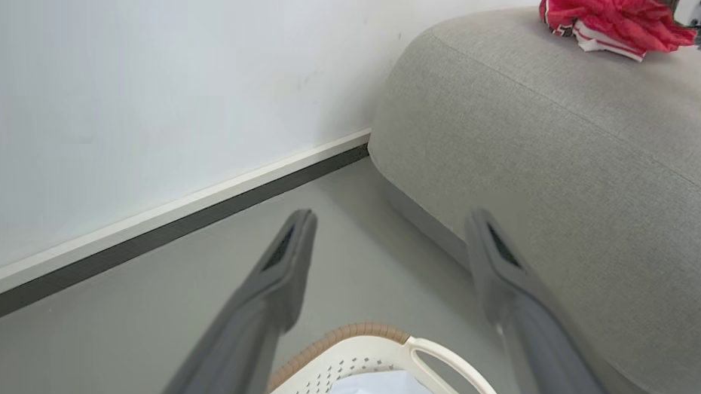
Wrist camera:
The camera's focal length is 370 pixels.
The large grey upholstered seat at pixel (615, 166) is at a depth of 14 inches.
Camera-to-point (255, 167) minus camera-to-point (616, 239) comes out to 10 inches.
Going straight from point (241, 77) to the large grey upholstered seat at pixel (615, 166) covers 18 inches.
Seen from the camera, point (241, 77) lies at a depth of 19 inches.
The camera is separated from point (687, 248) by 12 inches.
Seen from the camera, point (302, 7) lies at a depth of 19 inches.
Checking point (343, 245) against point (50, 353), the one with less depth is point (50, 353).
